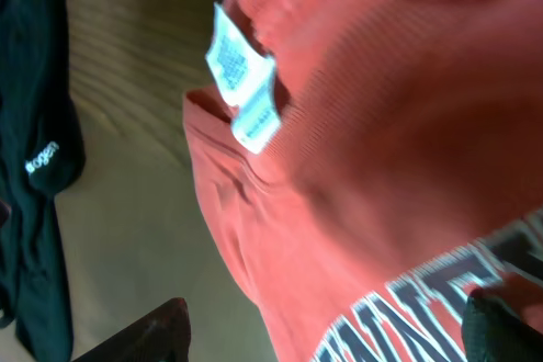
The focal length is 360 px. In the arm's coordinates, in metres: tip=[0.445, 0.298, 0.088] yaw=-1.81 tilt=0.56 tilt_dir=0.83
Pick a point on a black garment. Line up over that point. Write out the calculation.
Black garment: pixel (31, 158)
Where the gripper would land: (418, 235)
Offset right in the picture ~ -0.322 m
Offset up in the picture ~ 0.030 m
Picture right, in the arm's axes = (cos(yaw), sin(yaw)) = (cos(-1.81), sin(-1.81)) = (-0.237, -0.972)
Picture up, in the arm's axes = (-sin(yaw), cos(yaw)) = (0.972, -0.237)
Move = offset right * picture right + offset up * picture up = -0.322 * (-0.237, -0.972) + 0.030 * (0.972, -0.237) = (0.105, 0.306) m
New position = tip + move = (0.445, 0.298) + (0.105, 0.306) = (0.550, 0.604) m
Distance to move = sqrt(0.105**2 + 0.306**2) = 0.324 m
Lined up to begin with (within 0.02 m)? 0.324 >= 0.02, so no
